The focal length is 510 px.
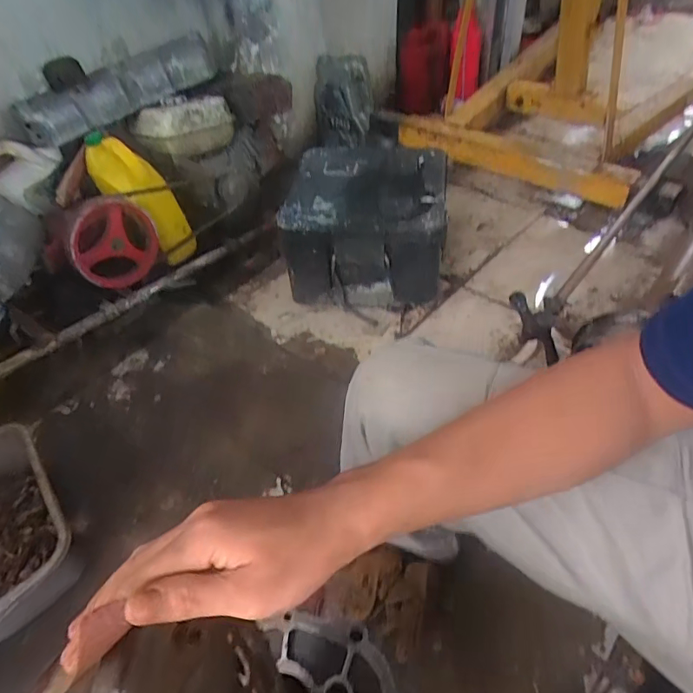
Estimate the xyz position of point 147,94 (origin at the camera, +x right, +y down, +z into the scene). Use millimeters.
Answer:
(-427, -540, 1085)

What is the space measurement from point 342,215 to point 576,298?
0.583 meters

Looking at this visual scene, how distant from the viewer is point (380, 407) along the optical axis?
1.355ft

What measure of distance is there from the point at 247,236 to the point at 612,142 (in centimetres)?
95.9

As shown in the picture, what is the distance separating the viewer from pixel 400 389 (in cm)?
41.3

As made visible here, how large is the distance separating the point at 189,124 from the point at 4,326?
0.574 metres

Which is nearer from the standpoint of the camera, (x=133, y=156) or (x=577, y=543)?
(x=577, y=543)

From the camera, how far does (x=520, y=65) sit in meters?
1.633

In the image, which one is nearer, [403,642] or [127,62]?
[403,642]

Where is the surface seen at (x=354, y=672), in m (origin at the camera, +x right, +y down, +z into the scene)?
(0.008, 0.312, 0.484)

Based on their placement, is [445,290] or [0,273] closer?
[0,273]

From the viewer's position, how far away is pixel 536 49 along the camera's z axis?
1.700 meters

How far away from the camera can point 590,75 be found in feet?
5.411

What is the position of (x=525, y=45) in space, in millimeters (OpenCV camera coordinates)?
(601, -1008, 1696)

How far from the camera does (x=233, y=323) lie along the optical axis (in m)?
1.195

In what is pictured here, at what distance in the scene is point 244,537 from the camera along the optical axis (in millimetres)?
261

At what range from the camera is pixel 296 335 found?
3.849ft

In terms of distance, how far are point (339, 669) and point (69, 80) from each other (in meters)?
1.132

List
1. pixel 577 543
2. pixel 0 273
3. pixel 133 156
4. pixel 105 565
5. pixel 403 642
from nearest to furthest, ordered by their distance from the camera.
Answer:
pixel 577 543, pixel 403 642, pixel 105 565, pixel 0 273, pixel 133 156

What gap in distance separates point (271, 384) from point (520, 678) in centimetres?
68.4

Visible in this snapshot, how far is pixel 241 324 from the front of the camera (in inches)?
47.27

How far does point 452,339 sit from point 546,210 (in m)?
0.577

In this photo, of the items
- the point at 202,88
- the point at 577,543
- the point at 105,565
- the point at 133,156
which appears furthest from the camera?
the point at 202,88
